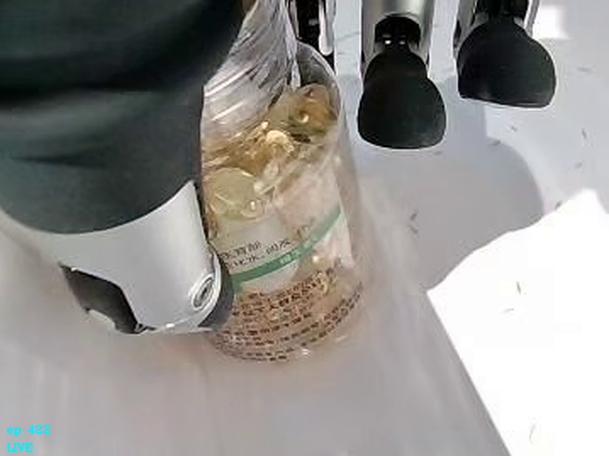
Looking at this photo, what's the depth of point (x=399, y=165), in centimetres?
16.8

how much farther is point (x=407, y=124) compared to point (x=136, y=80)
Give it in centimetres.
6.4

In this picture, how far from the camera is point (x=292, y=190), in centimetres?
10.4

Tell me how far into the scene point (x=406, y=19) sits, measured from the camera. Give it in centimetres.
11.7

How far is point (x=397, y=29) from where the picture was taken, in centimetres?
12.0

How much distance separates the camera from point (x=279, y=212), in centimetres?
10.6

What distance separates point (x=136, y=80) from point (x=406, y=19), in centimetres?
8.3

